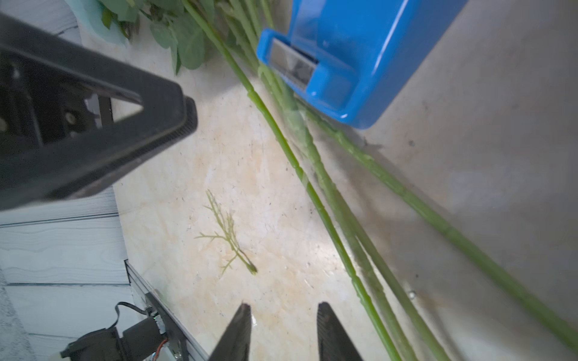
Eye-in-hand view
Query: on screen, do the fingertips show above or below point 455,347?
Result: Above.
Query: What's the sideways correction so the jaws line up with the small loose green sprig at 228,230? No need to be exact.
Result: Left: 0.06 m.
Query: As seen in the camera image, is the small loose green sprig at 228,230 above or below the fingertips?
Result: Above.
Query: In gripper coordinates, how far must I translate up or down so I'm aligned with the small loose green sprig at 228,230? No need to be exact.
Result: Down: 0.04 m.
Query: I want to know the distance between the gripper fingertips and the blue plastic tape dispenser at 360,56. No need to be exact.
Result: About 0.10 m.
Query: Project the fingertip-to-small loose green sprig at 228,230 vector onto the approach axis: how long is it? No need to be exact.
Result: About 0.10 m.
